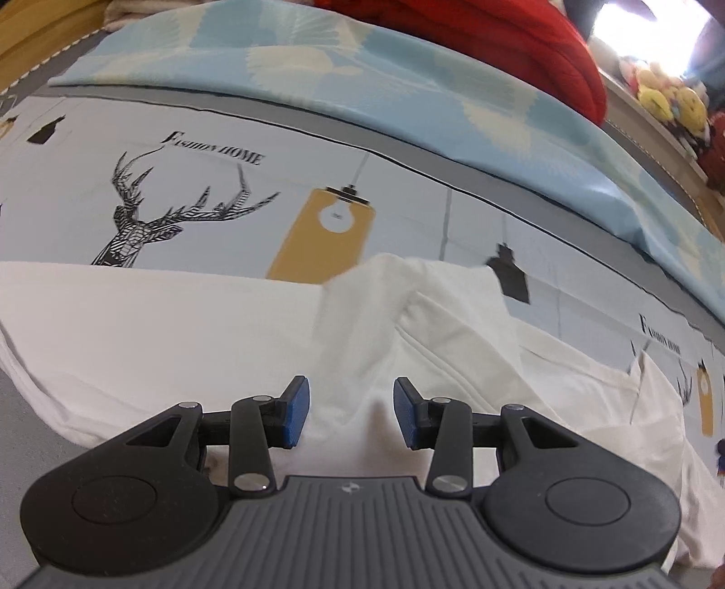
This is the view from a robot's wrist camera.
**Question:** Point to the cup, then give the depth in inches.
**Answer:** I can't see the cup here.

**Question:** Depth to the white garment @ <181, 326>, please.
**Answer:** 8.4 inches

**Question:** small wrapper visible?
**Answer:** No

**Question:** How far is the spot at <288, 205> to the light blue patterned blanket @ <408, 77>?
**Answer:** 12.8 inches

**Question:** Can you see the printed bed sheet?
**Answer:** Yes

